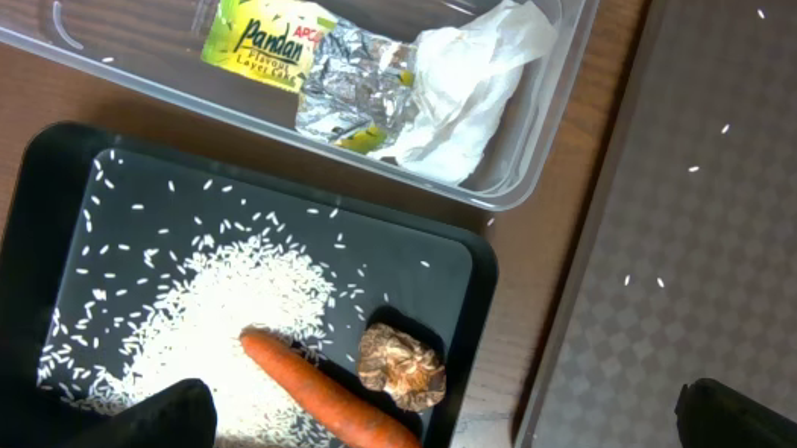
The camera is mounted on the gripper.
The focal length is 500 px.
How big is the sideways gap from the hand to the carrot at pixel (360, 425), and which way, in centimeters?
5.4 cm left

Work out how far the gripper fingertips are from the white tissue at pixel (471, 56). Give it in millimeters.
231 mm

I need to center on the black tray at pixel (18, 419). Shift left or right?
left

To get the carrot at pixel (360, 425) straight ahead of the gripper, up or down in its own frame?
down

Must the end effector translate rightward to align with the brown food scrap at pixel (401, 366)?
no

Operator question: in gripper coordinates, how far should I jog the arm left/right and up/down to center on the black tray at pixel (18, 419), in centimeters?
25.8 cm left and 15.8 cm down

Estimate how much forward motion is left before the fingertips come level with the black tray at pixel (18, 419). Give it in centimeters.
14.2 cm

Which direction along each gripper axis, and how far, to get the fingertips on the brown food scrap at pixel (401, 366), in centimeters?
3.0 cm left, 13.7 cm down and 16.6 cm forward

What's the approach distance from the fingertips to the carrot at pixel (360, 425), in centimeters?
14.7 cm

